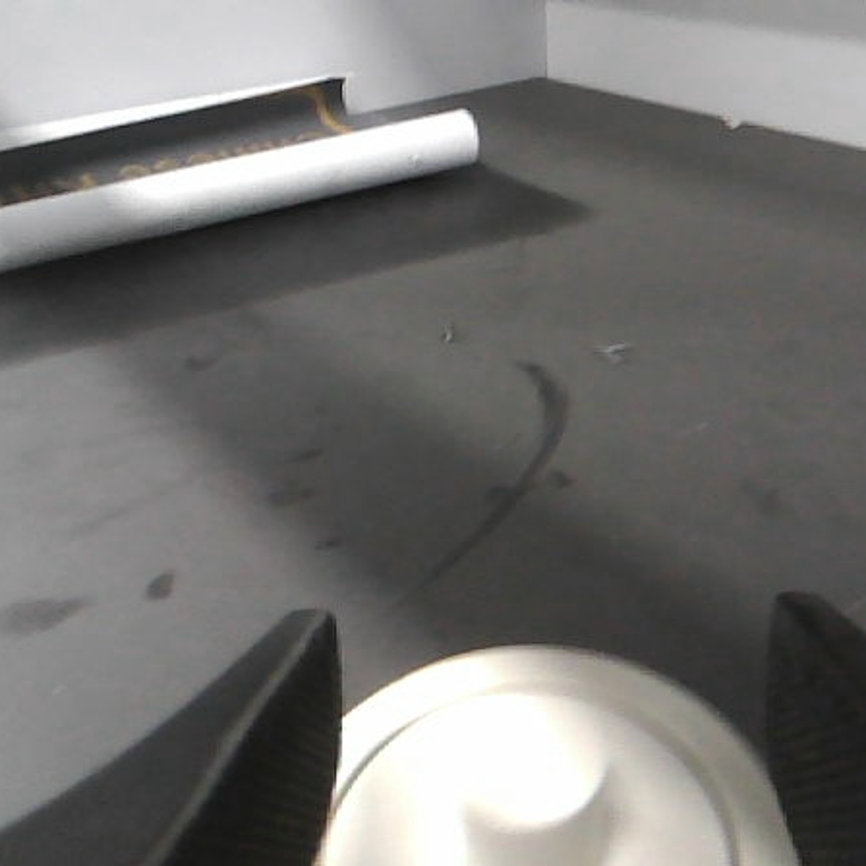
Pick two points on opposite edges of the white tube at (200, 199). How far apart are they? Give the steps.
Real span ≈ 3.4 cm
Opposite edges: (193, 166), (206, 223)
Span in the image = sqrt((206 - 193)^2 + (223 - 166)^2) = 58 px
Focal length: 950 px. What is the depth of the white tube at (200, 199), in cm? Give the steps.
Depth = focal length * real span / span in the image = 950 * 3.4 / 58 = 55.7 cm
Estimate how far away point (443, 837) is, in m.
0.14
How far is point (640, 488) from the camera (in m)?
0.36
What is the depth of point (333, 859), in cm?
14.1
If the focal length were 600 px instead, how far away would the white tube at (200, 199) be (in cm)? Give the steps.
Depth = focal length * real span / span in the image = 600 * 3.4 / 58 = 35.2 cm
